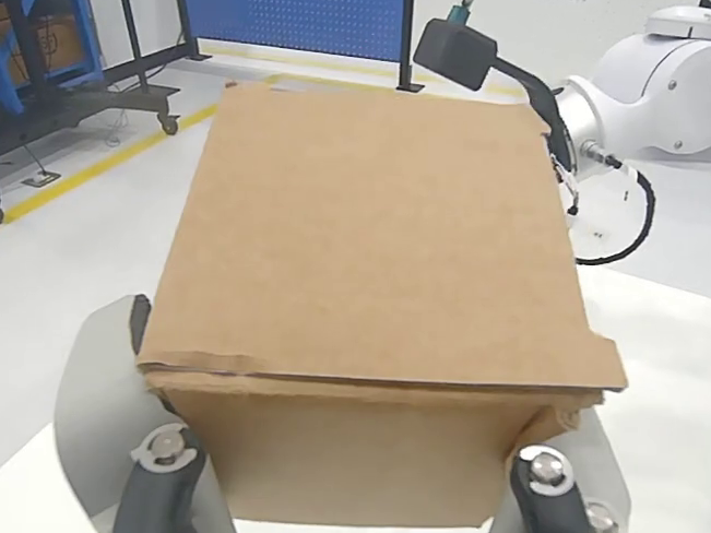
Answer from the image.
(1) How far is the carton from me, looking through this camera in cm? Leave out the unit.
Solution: 10.0
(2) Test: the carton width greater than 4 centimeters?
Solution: yes
